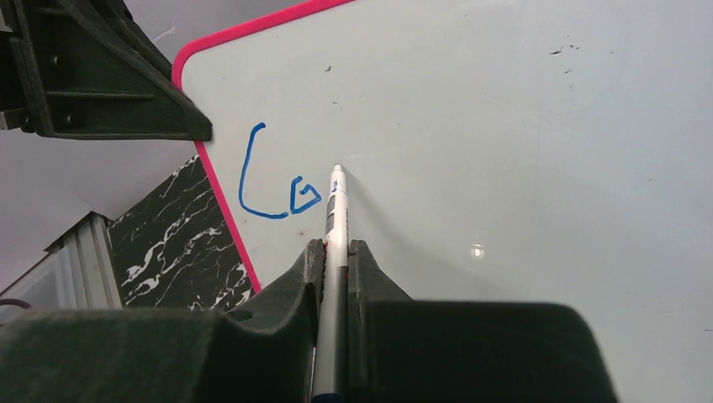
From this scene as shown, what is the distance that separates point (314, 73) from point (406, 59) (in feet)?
0.155

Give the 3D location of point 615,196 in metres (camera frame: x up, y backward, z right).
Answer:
(0.004, -0.164, 0.118)

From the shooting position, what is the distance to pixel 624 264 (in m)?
0.176

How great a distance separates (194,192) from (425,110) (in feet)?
1.438

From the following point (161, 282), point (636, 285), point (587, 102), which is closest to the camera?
point (587, 102)

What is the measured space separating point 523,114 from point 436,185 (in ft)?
0.172

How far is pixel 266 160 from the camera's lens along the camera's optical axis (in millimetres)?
215

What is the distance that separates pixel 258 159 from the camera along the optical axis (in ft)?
0.709

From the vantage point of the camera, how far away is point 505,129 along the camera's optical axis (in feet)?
0.552

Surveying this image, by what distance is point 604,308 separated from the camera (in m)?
0.189

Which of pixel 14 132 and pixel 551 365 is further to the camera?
pixel 14 132

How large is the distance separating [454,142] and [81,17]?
192mm

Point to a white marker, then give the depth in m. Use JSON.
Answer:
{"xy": [336, 218], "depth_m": 0.156}

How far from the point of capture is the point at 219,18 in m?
0.515

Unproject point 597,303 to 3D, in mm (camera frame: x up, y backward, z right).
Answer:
(-51, -189, 126)

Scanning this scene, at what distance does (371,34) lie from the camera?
0.169 metres

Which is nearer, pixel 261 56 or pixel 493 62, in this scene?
pixel 493 62

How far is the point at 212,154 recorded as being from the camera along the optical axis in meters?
0.225
